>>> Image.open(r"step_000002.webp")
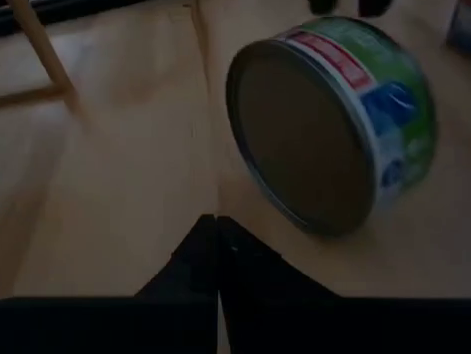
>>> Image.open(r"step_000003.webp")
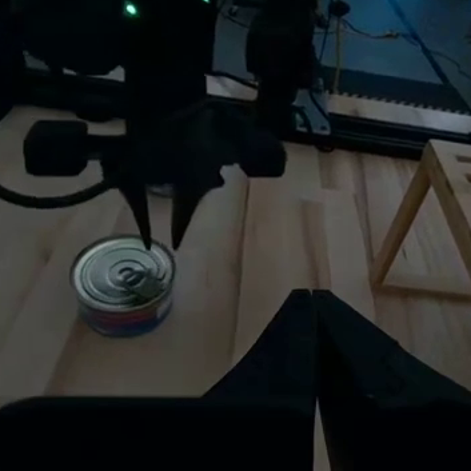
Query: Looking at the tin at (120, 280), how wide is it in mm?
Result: 79 mm
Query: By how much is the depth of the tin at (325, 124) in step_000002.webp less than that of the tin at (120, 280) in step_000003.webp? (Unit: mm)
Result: 251 mm
